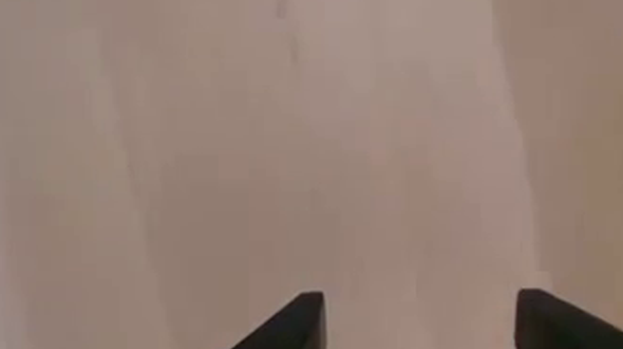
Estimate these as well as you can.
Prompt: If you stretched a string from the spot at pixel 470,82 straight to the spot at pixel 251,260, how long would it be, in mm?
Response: 101 millimetres

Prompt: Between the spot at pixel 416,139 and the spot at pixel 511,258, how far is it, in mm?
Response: 56 millimetres

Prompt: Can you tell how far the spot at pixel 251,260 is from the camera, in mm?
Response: 224 millimetres

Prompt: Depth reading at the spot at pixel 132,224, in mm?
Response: 227 millimetres

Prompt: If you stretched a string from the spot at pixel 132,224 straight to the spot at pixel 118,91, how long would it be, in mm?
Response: 47 millimetres

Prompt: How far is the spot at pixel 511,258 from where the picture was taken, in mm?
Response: 217 millimetres

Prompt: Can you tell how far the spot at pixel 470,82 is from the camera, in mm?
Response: 218 millimetres

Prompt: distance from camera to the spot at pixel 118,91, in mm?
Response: 227 millimetres

